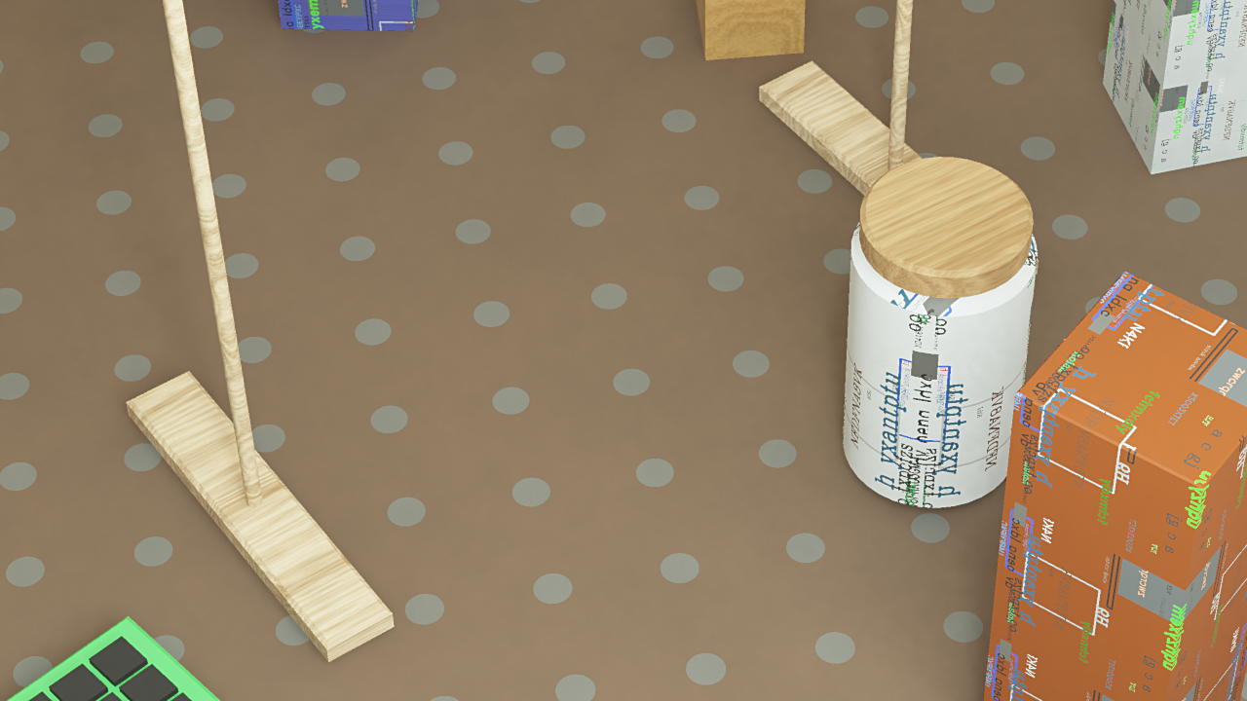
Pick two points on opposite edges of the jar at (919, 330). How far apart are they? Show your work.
Physical span ≈ 6.9 cm
Endpoints: (848, 326), (1028, 338)
Span in pixels = sqrt((1028 - 848)^2 + (338 - 326)^2) = 180 px
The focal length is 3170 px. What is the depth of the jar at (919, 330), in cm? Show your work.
Depth = focal length * physical span / span in pixels = 3170 * 6.9 / 180 = 121.5 cm
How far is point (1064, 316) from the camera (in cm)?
135.2
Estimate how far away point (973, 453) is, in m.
1.253
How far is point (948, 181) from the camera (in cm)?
121.3
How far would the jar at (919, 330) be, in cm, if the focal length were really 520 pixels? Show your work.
Depth = focal length * physical span / span in pixels = 520 * 6.9 / 180 = 19.9 cm
